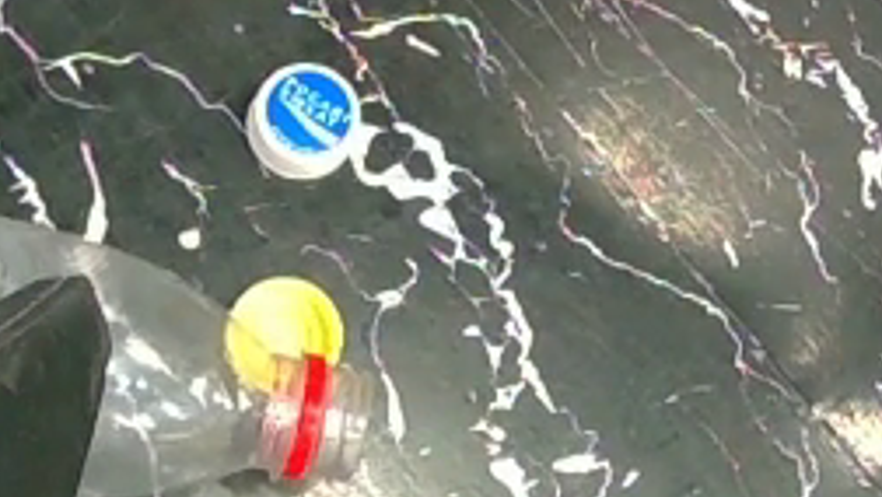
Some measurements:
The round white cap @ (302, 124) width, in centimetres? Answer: 2.8 centimetres.
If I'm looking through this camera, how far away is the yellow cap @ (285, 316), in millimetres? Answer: 368 millimetres.
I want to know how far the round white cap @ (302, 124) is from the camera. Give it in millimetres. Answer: 379 millimetres.
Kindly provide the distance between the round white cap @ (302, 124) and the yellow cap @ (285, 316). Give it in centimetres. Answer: 5.3 centimetres.
